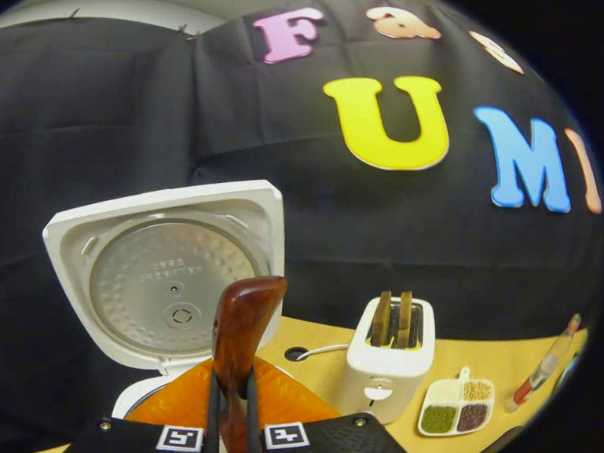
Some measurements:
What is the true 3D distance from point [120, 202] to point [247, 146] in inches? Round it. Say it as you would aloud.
twenty-six inches

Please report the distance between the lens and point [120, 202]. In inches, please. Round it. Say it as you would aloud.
seven inches

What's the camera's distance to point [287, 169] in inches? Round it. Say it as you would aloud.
twenty-nine inches

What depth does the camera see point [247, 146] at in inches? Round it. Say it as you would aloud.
thirty-one inches

